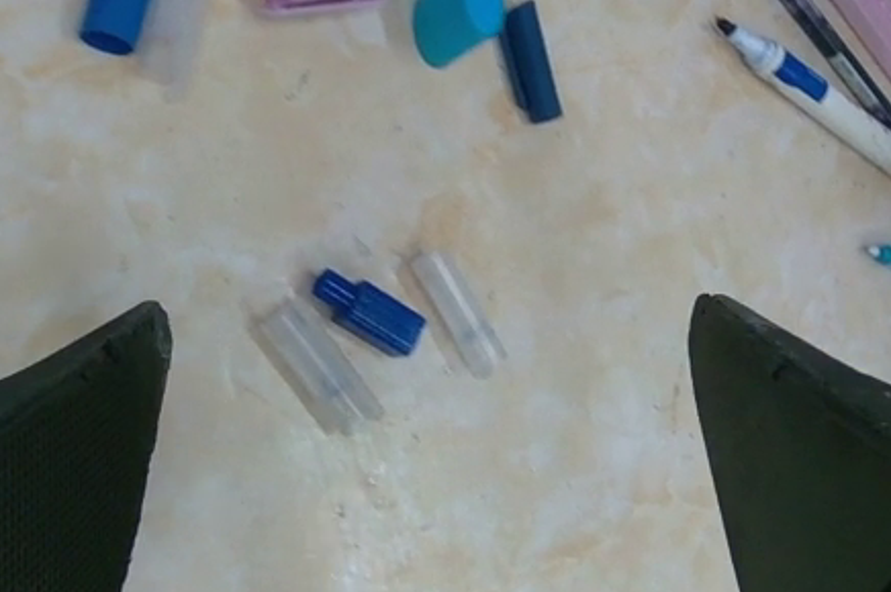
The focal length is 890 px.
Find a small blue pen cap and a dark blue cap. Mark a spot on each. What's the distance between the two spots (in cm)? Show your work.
Small blue pen cap: at (368, 311), depth: about 25.0 cm
Dark blue cap: at (526, 45), depth: about 29.8 cm
Offset across the image: about 9.7 cm
Depth offset = 29.8 - 25.0 = 4.8 cm
Distance = sqrt(offset across the image^2 + depth offset^2) = sqrt(9.7^2 + 4.8^2) = 10.8 cm
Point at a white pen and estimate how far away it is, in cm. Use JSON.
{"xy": [773, 62], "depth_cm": 35.7}
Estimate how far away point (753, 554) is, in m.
0.121
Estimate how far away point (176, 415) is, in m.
0.230
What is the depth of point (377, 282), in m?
0.265
